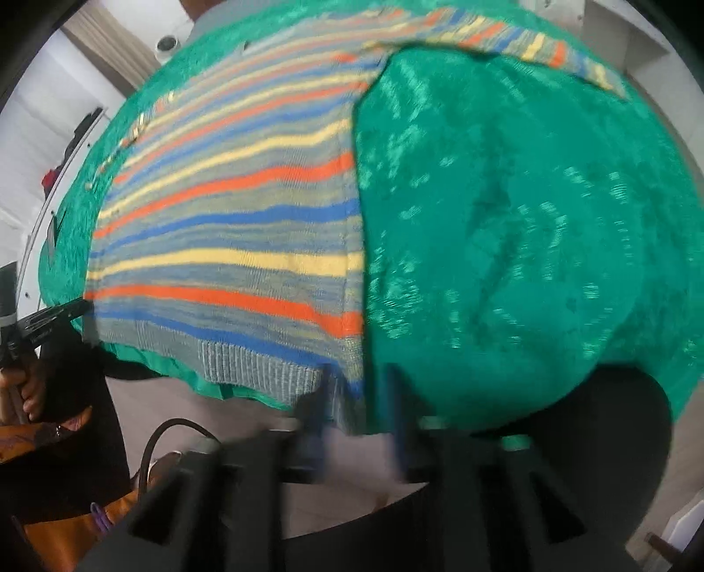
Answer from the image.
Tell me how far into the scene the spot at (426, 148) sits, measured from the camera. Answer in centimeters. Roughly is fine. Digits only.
13
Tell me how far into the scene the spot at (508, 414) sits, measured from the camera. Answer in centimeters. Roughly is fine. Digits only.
11
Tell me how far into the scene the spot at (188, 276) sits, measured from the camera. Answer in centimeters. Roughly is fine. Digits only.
16
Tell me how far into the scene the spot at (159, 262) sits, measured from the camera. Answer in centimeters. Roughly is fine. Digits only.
17
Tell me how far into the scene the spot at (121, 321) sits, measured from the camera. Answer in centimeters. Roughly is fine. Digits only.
18
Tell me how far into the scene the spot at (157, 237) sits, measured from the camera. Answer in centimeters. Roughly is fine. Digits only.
18
